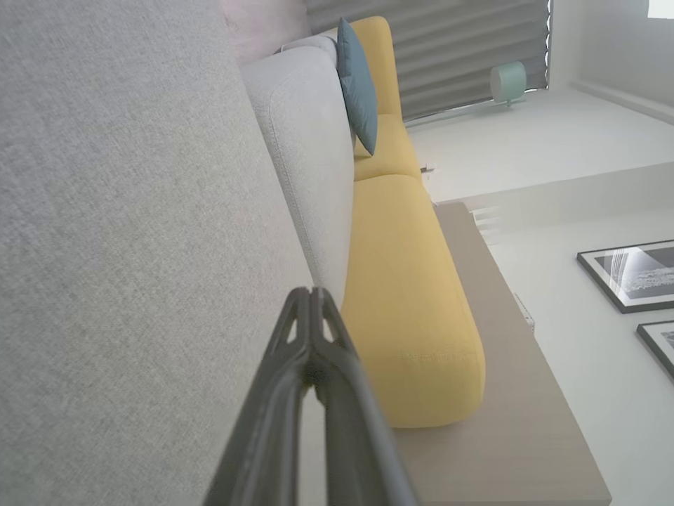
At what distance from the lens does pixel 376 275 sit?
3.466 ft

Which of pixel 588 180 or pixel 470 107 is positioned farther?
pixel 470 107

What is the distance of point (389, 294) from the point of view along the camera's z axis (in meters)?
0.97

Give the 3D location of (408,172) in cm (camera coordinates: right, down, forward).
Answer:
(35.4, -39.8, 175.4)

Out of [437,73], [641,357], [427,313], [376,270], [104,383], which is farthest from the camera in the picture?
[437,73]

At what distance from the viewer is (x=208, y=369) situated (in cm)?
21.0

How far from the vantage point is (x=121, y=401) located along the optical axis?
148 millimetres

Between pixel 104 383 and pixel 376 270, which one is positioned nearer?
pixel 104 383

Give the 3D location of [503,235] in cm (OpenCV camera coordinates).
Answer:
(98.1, -10.4, 211.7)

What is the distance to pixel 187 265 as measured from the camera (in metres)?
0.21

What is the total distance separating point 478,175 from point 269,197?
2.13 metres

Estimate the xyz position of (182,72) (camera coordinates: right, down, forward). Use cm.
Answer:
(-11.1, -13.0, 24.0)

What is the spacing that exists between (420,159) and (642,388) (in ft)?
6.32

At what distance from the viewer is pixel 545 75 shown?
3.44 metres

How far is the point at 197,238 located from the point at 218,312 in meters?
0.05

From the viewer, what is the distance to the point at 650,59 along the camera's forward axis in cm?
249.3

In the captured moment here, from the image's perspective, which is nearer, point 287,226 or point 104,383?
point 104,383

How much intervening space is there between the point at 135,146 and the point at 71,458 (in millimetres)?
153

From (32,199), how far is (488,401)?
1.12m

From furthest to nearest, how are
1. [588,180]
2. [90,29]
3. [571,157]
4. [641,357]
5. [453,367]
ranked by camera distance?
[571,157], [588,180], [641,357], [453,367], [90,29]

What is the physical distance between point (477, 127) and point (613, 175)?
1261 mm

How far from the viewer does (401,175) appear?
169.7 cm

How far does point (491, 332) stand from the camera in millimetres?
1191
